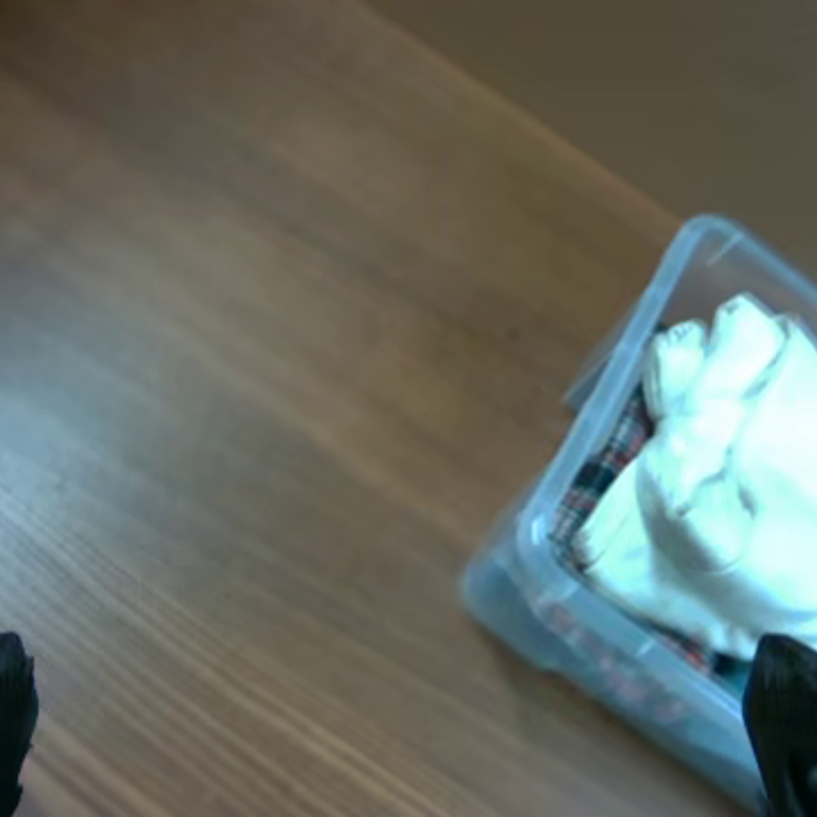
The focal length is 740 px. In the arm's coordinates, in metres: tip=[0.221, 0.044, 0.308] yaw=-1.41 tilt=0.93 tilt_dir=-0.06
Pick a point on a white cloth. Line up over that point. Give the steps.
White cloth: pixel (720, 541)
Going straight down, the gripper lands at: (210, 733)
Offset right in the picture ≈ 0.213 m
Offset up in the picture ≈ 0.082 m
Picture right, in the arm's axes = (cos(yaw), sin(yaw)) = (cos(-1.41), sin(-1.41)) = (0.160, -0.987)
Picture up, in the arm's axes = (-sin(yaw), cos(yaw)) = (0.987, 0.160)
Move = offset right × picture right + offset up × picture up = 0.213 × (0.160, -0.987) + 0.082 × (0.987, 0.160) = (0.115, -0.197) m
Target = tip + move = (0.221, 0.044) + (0.115, -0.197) = (0.336, -0.153) m
Length of the move = √(0.115² + (-0.197)²) = 0.228 m
Already lined up (within 0.02 m)? 0.228 ≥ 0.02, so no
